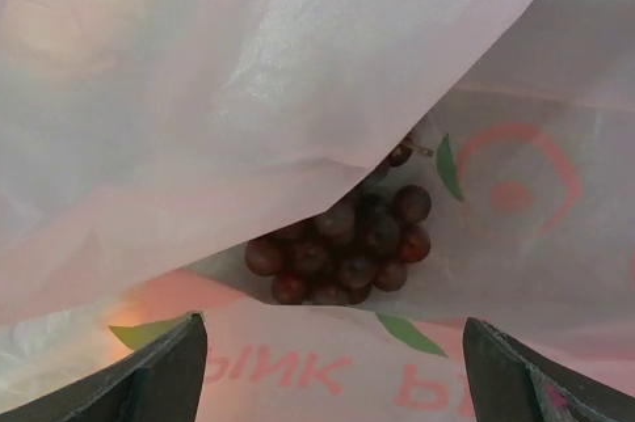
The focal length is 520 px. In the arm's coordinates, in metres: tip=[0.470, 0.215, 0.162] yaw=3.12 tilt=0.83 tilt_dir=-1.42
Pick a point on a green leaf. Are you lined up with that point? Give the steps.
Green leaf: pixel (446, 171)
Going straight down, the gripper lands at: (381, 286)
Offset right in the picture ~ 0.035 m
Offset up in the picture ~ 0.062 m
Picture right, in the arm's axes = (cos(yaw), sin(yaw)) = (cos(3.12), sin(3.12)) = (-1.000, 0.022)
Picture up, in the arm's axes = (-sin(yaw), cos(yaw)) = (-0.022, -1.000)
Move = offset right * picture right + offset up * picture up = 0.035 * (-1.000, 0.022) + 0.062 * (-0.022, -1.000) = (-0.036, -0.061) m
Target = tip + move = (0.470, 0.215) + (-0.036, -0.061) = (0.434, 0.154) m
Distance to move = sqrt((-0.036)**2 + (-0.061)**2) = 0.071 m
Lined up (within 0.02 m)? 0.071 >= 0.02, so no
